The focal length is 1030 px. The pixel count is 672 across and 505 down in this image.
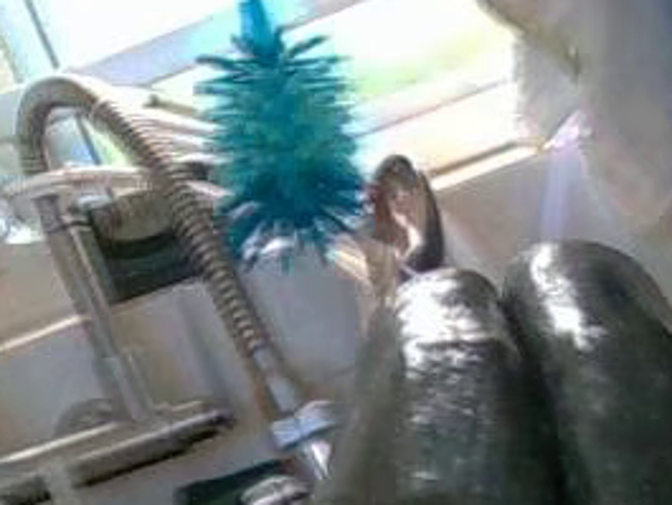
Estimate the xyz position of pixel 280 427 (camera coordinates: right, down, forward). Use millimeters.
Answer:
(-22, 71, 414)

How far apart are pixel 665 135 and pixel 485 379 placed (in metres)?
0.33

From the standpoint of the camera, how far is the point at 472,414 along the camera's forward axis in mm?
66

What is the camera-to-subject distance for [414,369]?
70 millimetres

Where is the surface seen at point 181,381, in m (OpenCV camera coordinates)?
(-0.084, 0.072, 0.565)

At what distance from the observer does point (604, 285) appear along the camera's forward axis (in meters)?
0.08

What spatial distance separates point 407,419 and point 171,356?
0.51m

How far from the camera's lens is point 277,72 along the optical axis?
1.340 feet

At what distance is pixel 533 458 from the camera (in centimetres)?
6.4

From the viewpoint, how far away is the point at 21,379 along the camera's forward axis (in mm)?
572

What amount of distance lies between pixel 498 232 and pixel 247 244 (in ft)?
0.59

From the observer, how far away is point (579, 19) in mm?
392

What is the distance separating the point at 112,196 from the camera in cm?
55.0

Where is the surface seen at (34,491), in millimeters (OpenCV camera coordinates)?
(-164, 131, 563)

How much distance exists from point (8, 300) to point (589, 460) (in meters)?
0.54

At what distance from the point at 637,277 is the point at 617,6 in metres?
0.32

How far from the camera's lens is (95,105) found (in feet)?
1.55
